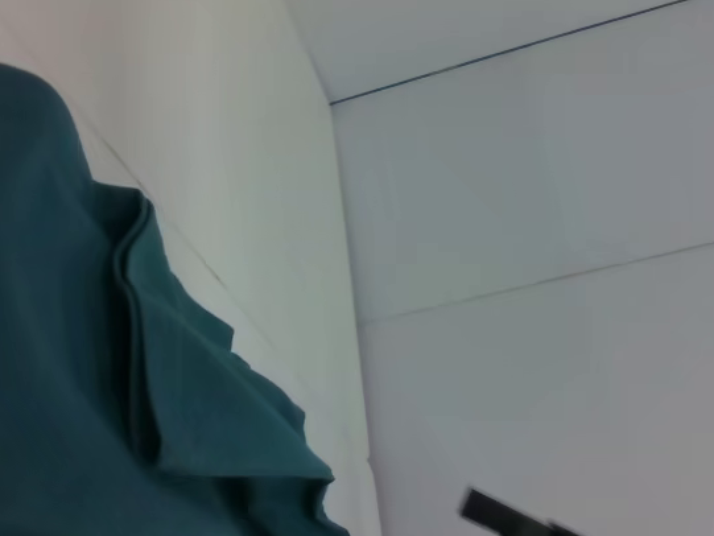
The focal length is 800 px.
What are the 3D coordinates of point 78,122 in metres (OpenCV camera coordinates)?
(-0.146, -0.077, 0.422)

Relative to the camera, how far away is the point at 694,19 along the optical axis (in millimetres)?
1095

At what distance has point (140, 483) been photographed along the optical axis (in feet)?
1.243

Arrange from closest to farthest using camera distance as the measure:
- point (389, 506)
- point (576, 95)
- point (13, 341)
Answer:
point (13, 341) < point (389, 506) < point (576, 95)

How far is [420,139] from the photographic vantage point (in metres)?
1.145

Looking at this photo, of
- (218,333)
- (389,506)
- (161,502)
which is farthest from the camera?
(389,506)

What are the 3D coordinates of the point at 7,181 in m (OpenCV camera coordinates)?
(-0.148, -0.037, 0.338)

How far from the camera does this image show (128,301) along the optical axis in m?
0.397

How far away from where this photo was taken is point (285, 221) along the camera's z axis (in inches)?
31.75

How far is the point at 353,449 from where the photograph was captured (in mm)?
872

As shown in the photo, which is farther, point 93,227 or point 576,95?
point 576,95

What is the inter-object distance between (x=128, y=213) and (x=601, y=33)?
0.882 m

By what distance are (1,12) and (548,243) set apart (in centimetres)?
75.4

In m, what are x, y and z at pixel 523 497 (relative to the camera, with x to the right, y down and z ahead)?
(0.180, 0.249, 0.879)

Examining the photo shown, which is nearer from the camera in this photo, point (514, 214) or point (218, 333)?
point (218, 333)

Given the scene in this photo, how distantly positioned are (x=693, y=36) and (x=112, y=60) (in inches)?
33.57

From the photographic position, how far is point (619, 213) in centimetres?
99.8

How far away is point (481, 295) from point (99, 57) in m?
0.635

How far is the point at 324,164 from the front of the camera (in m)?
1.078

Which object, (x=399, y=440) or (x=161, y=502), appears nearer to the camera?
(x=161, y=502)

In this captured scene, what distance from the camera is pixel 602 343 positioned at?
92.8 centimetres

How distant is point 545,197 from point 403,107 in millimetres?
266

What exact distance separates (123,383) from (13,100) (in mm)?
140
